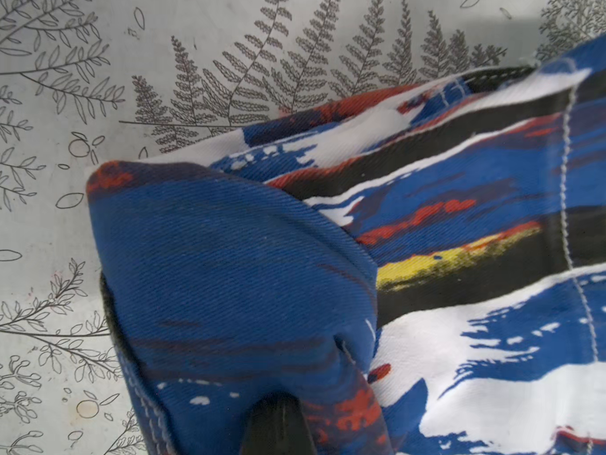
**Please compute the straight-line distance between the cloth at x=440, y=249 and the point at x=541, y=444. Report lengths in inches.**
About 4.0in, straight-line.

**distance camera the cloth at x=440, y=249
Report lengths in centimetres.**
Its depth is about 11.3cm.

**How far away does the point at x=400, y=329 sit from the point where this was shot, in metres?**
Looks like 0.119m.

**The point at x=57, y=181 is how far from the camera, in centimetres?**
10.3cm from the camera.

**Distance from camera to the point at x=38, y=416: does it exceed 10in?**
no

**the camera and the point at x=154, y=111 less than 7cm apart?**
no

